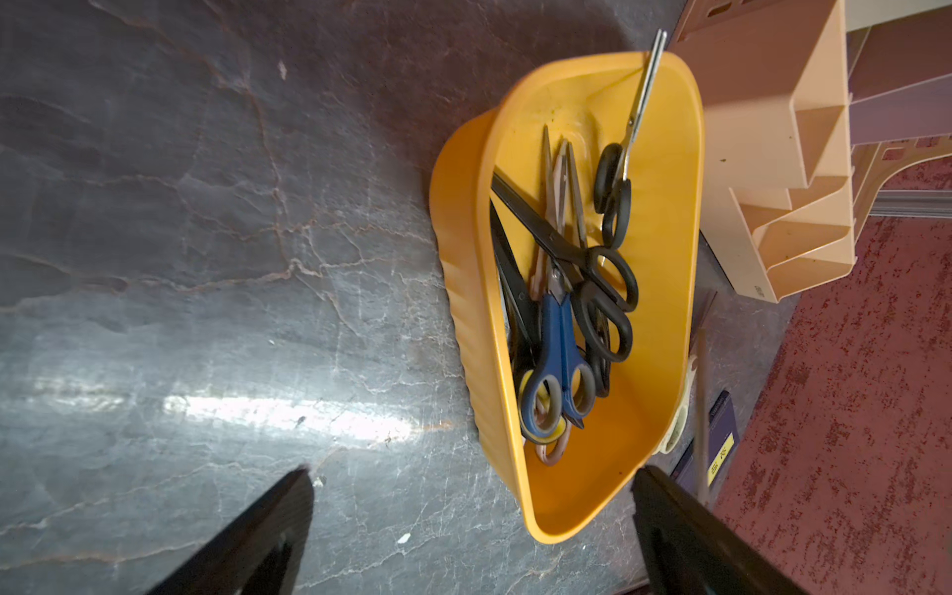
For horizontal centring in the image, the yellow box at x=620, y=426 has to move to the left.
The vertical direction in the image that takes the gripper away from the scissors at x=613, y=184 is down.
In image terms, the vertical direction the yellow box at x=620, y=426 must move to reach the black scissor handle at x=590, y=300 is up.
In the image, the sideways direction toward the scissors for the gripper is right.
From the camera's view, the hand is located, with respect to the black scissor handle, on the left.
